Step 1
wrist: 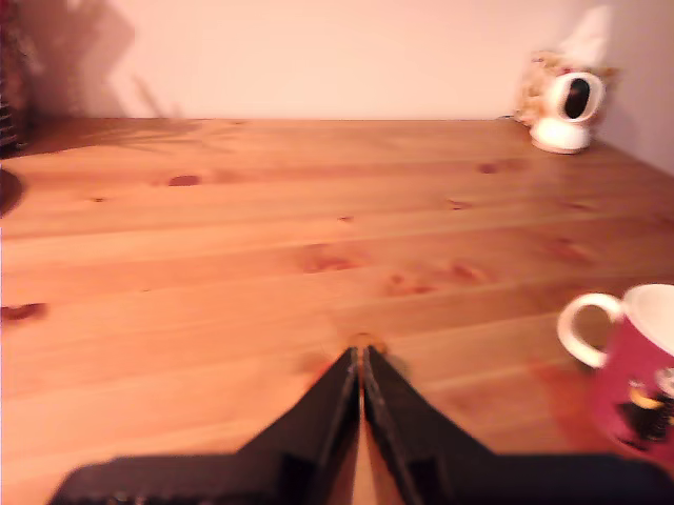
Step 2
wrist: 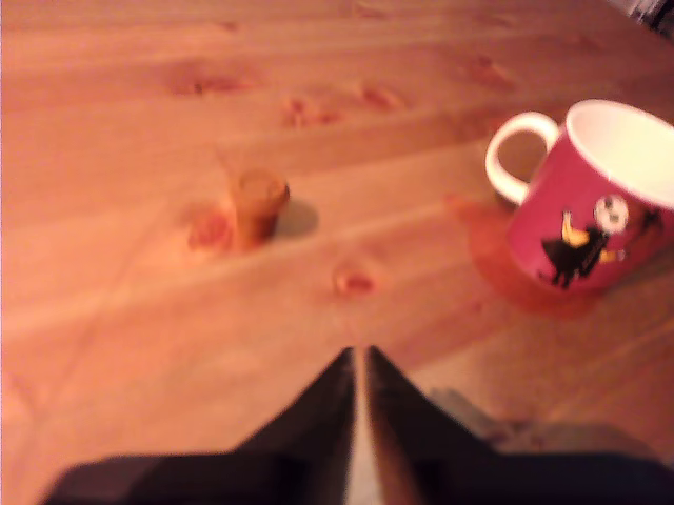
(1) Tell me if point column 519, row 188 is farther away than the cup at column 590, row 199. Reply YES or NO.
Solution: YES
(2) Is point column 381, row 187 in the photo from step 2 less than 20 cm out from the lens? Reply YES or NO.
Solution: NO
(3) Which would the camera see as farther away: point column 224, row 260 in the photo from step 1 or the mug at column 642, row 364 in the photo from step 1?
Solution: Point column 224, row 260 in the photo from step 1
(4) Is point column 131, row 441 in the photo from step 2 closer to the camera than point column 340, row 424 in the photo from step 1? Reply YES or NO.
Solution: NO
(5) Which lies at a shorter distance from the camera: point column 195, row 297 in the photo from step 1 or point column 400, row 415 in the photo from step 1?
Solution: Point column 400, row 415 in the photo from step 1
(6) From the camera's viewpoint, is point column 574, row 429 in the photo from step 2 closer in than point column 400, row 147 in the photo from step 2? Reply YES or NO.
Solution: YES
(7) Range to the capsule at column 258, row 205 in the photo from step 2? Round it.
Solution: Approx. 23 cm
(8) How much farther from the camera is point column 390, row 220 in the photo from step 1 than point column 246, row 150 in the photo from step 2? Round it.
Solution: 22 cm
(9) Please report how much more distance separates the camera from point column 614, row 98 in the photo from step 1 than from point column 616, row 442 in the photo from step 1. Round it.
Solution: Approx. 52 cm
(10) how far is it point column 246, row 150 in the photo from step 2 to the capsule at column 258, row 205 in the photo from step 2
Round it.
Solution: Approx. 8 cm
